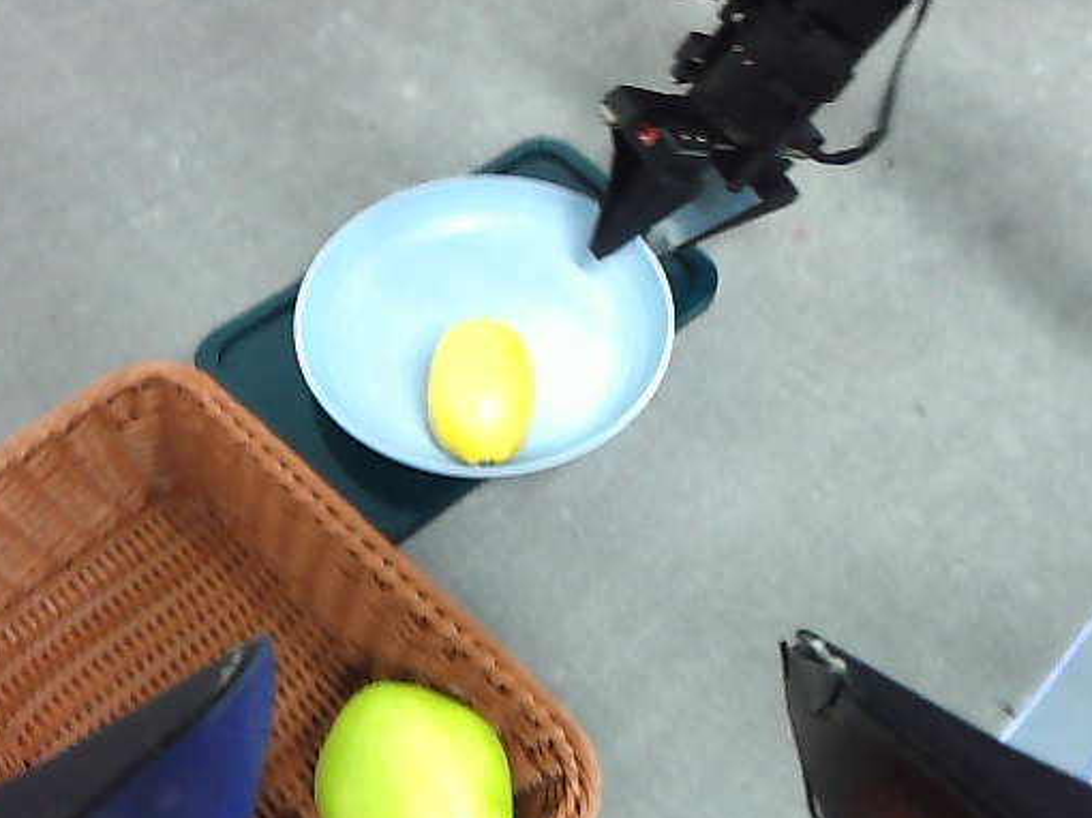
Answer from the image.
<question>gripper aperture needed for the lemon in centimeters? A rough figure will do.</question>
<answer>5cm</answer>
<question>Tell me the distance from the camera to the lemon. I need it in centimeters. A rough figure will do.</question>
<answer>47cm</answer>
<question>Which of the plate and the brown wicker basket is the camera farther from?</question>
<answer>the plate</answer>
